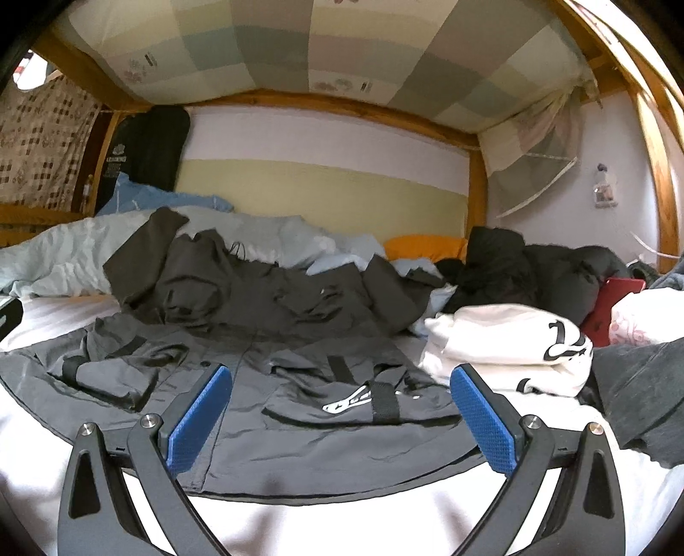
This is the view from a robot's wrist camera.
Work out whether pixel 345,226 or pixel 544,299 is the more distant one.

pixel 345,226

How far away does pixel 541,234 sit from the point where this was shot? [metres] Just the number.

0.826

How far do you reckon pixel 542,144 is from pixel 345,226? [metres] Just the number.

0.933

Let me check the distance from pixel 541,234 to pixel 532,445. [metres] Just the number.

1.120

How far away from the viewer does pixel 428,171 sit? [metres] Just the number.

1.182

